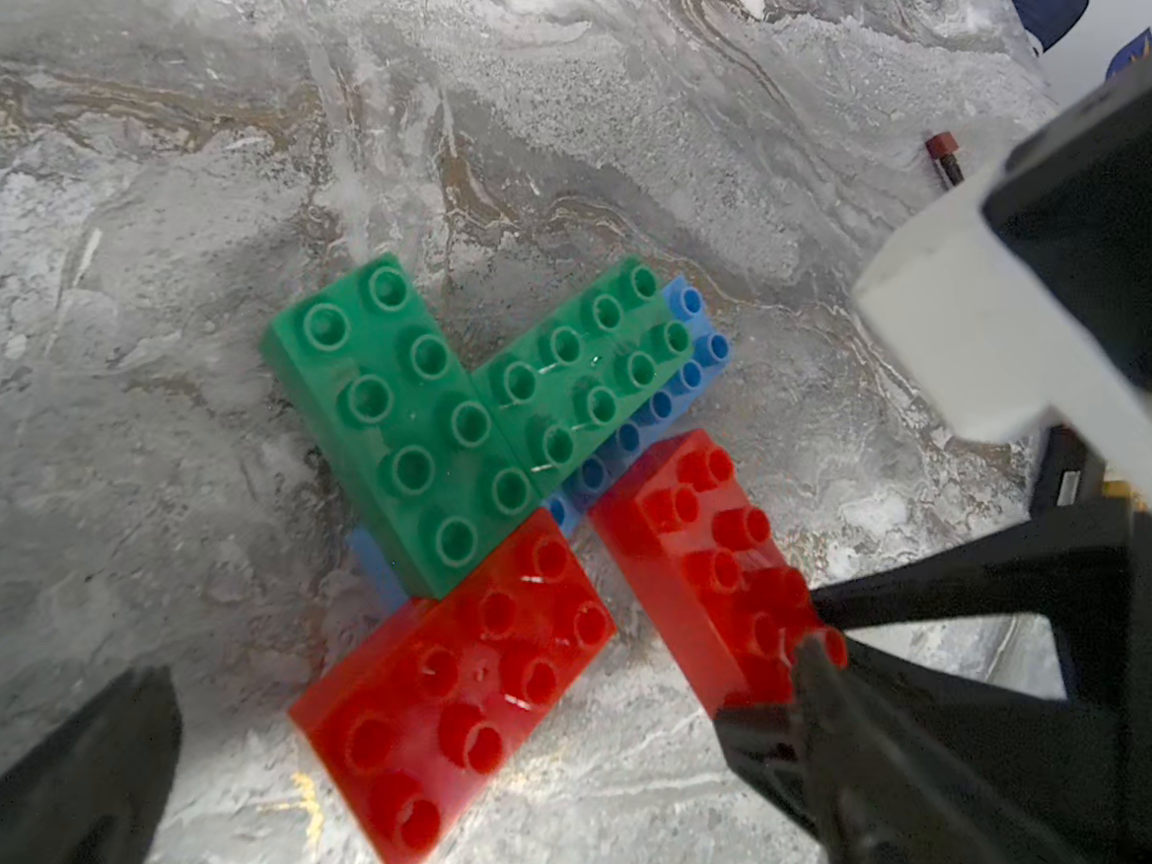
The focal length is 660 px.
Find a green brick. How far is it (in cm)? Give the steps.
Position in the image: (380, 387)
Edge pixels: (320, 292), (483, 557)
Span in the image = sqrt((483 - 320)^2 + (557 - 292)^2) = 311 px
Real span ≈ 6.1 cm
Depth = focal length * real span / span in the image = 660 * 6.1 / 311 = 12.9 cm
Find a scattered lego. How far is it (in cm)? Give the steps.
Position in the image: (683, 527)
Edge pixels: (650, 618), (772, 541)
Span in the image = sqrt((772 - 650)^2 + (618 - 541)^2) = 144 px
Real span ≈ 3.5 cm
Depth = focal length * real span / span in the image = 660 * 3.5 / 144 = 16.0 cm
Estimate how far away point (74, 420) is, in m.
0.14
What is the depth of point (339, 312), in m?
0.14
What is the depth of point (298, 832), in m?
0.14
